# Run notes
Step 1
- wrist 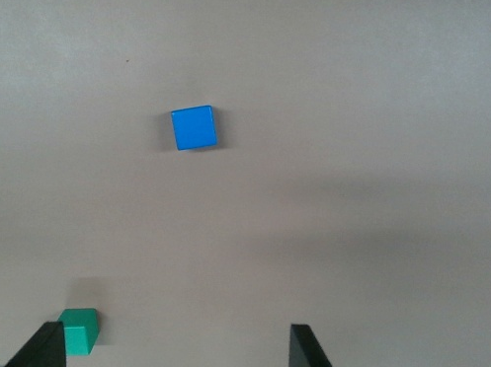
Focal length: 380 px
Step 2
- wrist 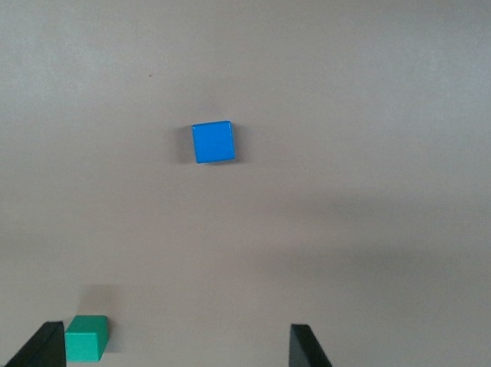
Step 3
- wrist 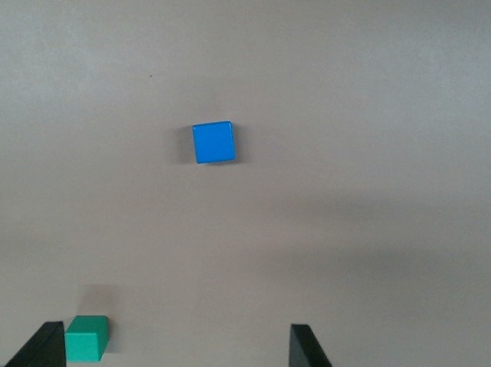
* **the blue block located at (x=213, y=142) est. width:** 0.052m
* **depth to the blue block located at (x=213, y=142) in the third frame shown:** 0.490m
